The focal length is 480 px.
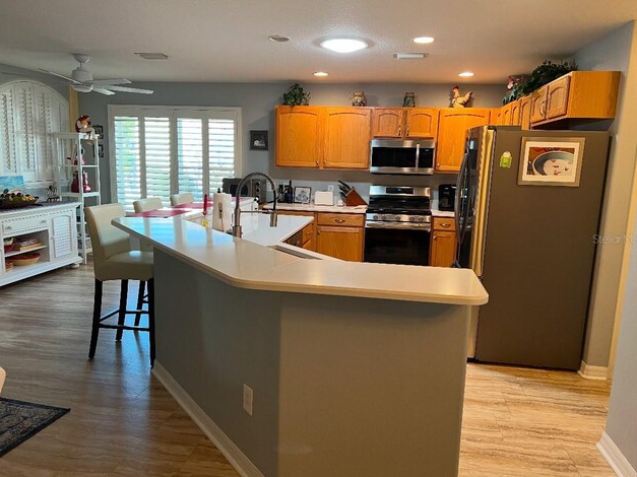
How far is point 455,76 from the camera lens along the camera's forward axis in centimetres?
535

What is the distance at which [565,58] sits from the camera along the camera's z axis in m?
4.22

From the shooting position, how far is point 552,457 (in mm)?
2401

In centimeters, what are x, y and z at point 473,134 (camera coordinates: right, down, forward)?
(116, -78, 354)

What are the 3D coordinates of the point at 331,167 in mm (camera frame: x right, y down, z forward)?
(165, -882, 5941)

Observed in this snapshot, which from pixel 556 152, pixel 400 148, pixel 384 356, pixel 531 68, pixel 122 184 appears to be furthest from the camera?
pixel 122 184

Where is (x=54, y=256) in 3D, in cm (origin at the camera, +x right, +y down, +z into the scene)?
(-312, 21, 564)

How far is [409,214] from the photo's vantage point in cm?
557

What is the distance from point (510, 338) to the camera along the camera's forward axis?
3.47 meters

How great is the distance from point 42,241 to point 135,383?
11.2 ft

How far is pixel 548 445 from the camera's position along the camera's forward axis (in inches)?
98.7

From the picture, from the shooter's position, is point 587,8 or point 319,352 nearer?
point 319,352

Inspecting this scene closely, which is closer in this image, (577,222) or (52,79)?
(577,222)

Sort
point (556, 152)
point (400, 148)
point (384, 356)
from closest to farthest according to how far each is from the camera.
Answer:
point (384, 356) → point (556, 152) → point (400, 148)

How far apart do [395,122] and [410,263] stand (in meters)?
1.69

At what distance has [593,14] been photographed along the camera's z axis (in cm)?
301

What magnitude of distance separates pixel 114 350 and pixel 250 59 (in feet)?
9.91

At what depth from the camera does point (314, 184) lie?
634 cm

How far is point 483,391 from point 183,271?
2050mm

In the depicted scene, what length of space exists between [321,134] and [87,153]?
11.7 ft

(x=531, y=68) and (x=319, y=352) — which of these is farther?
(x=531, y=68)

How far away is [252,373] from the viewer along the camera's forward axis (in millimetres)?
2022

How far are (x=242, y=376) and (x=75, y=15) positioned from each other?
2.92 metres
